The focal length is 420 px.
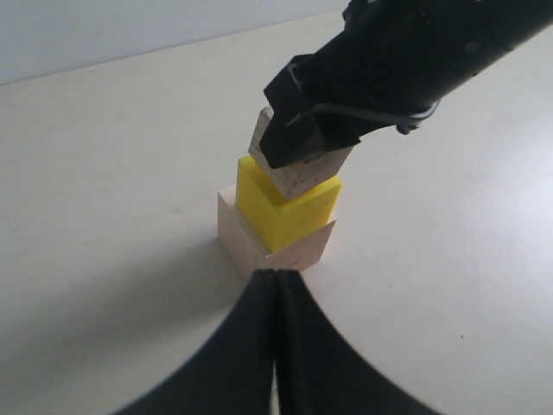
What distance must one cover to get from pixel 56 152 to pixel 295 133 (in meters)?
0.360

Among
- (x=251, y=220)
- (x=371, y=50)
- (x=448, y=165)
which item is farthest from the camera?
(x=448, y=165)

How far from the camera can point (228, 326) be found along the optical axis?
3.35 inches

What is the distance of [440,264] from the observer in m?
0.458

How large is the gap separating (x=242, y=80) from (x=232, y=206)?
0.945 ft

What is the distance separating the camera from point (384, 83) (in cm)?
21.9

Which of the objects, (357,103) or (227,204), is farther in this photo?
(227,204)

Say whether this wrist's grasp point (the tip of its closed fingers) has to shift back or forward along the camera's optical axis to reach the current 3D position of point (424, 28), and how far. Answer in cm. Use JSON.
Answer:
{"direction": "forward", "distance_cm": 7.5}

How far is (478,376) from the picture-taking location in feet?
1.283

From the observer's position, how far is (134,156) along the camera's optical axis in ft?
1.658

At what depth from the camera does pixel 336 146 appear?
0.258 m

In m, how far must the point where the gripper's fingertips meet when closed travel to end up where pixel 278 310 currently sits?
0.023

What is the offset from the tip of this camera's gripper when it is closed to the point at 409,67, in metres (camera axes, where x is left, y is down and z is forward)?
(-0.064, -0.090, 0.088)

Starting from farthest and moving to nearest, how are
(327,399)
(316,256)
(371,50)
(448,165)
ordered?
(448,165) > (316,256) > (371,50) > (327,399)

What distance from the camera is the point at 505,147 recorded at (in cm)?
58.2

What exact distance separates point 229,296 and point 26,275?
0.191 m

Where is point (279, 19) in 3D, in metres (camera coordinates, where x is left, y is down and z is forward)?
(-0.008, -0.280, 0.708)

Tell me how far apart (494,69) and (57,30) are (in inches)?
25.38

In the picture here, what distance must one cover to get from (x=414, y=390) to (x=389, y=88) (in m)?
0.285

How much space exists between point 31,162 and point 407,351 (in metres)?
0.445

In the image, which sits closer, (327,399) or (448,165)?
(327,399)

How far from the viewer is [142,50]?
0.620m

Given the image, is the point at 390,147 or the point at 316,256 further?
the point at 390,147

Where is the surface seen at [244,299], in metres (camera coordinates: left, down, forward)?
(0.007, 0.025, 0.096)

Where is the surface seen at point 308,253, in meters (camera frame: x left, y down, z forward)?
(-0.033, 0.063, 0.407)

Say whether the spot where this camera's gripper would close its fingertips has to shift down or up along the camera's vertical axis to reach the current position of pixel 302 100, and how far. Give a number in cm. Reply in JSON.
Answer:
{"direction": "up", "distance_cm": 7.9}

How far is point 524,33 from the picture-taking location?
17.8cm
